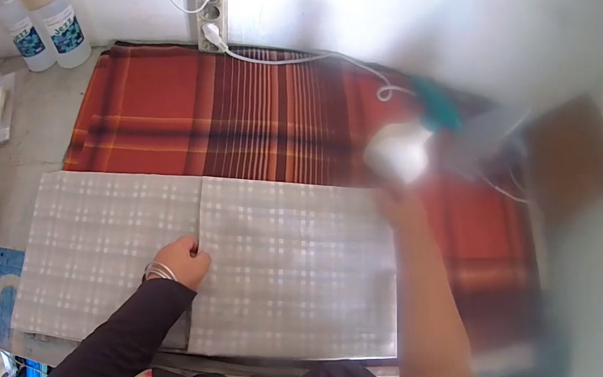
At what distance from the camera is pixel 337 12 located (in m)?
0.631

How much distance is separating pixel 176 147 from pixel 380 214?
36.8 cm

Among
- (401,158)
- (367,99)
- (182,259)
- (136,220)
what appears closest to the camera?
(182,259)

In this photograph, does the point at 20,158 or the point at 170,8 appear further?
the point at 170,8

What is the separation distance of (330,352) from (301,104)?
44.9cm

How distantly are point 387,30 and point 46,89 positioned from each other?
0.752 meters

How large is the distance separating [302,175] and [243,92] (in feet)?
0.664

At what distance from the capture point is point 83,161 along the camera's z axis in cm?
50.9

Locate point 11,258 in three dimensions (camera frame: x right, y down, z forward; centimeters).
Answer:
(-48.7, 11.2, 41.4)

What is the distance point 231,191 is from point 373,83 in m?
0.414

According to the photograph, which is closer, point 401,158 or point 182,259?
point 182,259

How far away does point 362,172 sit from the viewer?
2.030 feet

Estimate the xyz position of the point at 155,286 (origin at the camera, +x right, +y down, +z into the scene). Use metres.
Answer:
(-0.173, 0.118, 0.371)

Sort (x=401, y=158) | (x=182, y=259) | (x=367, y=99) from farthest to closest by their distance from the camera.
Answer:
(x=367, y=99) > (x=401, y=158) > (x=182, y=259)

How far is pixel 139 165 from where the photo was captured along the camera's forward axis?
528 mm

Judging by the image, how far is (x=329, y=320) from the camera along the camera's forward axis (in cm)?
48.5

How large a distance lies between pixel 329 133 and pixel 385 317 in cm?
34.3

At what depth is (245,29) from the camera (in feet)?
2.134

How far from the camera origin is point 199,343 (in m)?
0.423

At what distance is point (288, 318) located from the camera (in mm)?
476

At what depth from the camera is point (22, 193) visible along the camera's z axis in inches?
18.06

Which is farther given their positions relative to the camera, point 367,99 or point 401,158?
point 367,99

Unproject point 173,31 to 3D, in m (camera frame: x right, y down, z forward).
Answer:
(-0.252, -0.340, 0.630)
